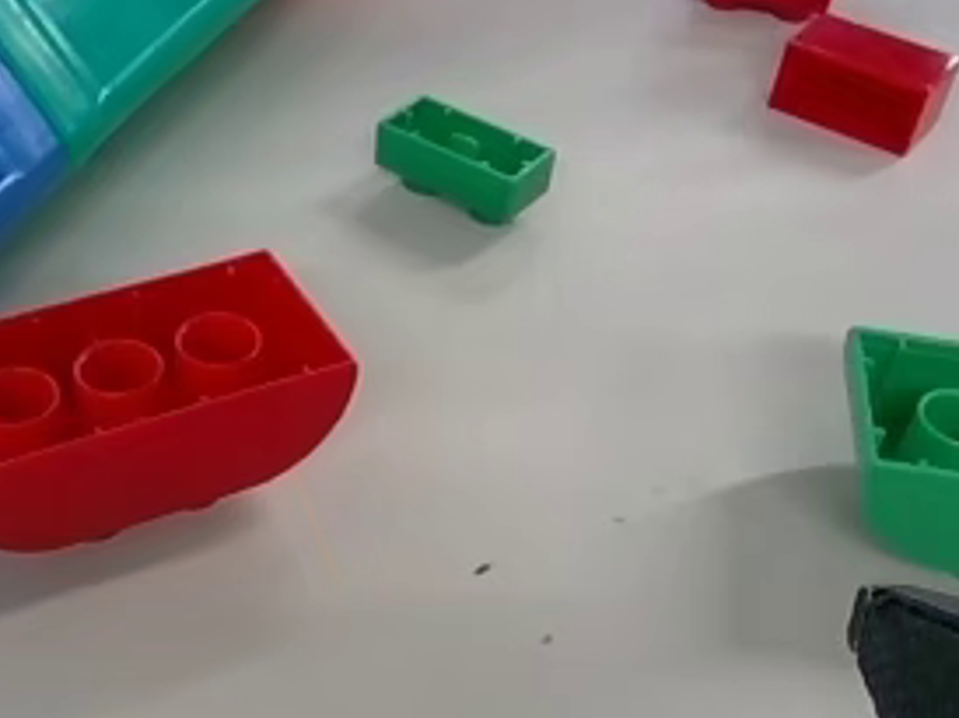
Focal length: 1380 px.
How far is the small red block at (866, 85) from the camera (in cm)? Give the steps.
Real size ≈ 3.2 cm
Edge pixels: (786, 59), (939, 110)
Size in the image = sqrt((939 - 786)^2 + (110 - 59)^2) = 161 px
Depth = focal length * real size / size in the image = 1380 * 3.2 / 161 = 27.4 cm
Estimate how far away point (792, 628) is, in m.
0.195
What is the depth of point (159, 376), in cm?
19.7
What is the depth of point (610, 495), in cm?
21.3
